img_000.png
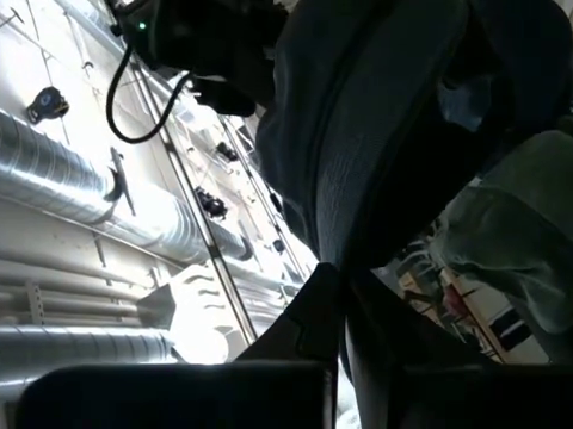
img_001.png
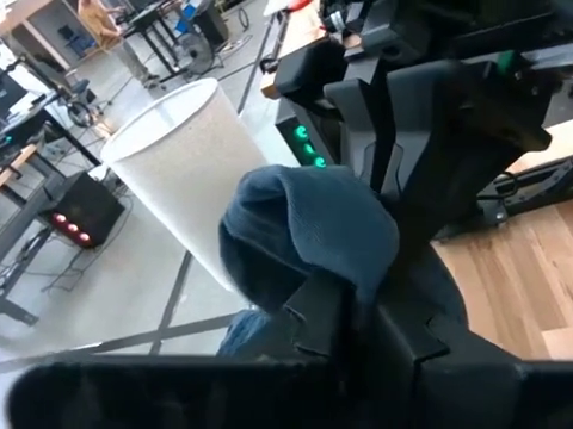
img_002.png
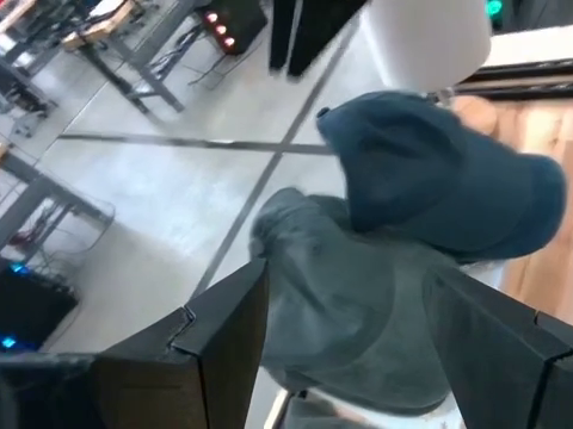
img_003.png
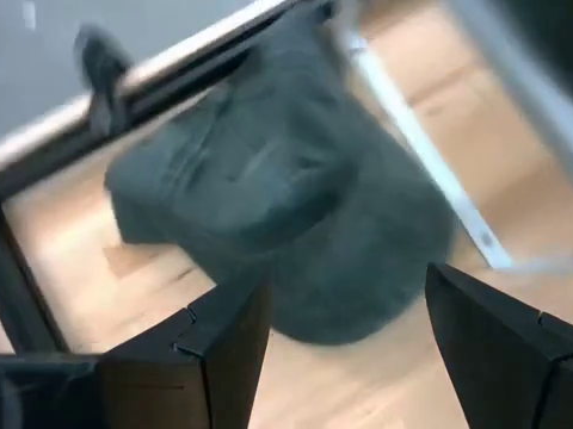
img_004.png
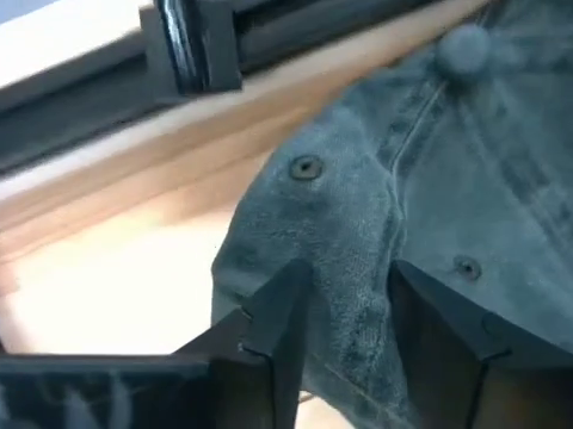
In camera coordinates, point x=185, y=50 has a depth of 12 centimeters.
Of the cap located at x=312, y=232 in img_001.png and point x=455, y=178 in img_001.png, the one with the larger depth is point x=455, y=178 in img_001.png.
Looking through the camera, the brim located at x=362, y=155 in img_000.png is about 11 centimeters away.
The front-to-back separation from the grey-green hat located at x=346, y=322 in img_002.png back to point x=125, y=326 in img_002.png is 190 centimeters.
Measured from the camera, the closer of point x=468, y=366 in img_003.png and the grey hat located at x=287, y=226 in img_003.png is point x=468, y=366 in img_003.png.
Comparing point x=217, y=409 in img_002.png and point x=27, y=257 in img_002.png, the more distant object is point x=27, y=257 in img_002.png.
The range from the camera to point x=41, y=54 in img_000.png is 383 centimeters.
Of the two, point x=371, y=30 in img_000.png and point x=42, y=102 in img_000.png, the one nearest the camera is point x=371, y=30 in img_000.png.
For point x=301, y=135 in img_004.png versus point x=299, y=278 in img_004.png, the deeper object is point x=301, y=135 in img_004.png.
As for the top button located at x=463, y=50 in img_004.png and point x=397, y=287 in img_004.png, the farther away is the top button located at x=463, y=50 in img_004.png.
